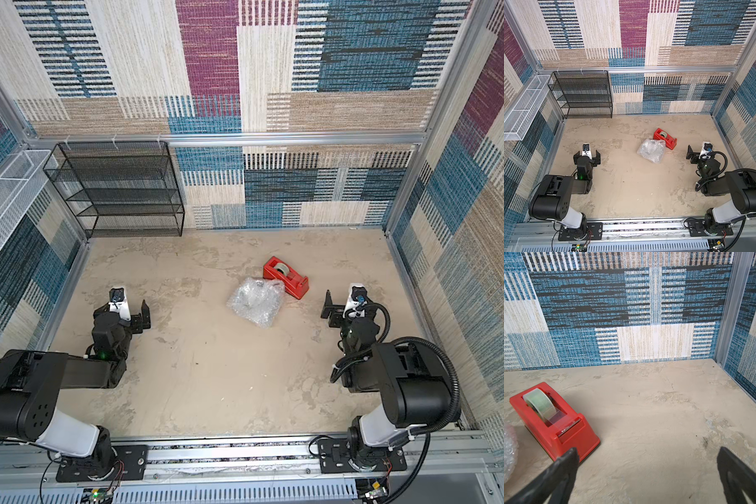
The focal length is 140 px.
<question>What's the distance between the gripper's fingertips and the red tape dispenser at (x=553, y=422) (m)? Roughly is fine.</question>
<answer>About 0.18 meters.</answer>
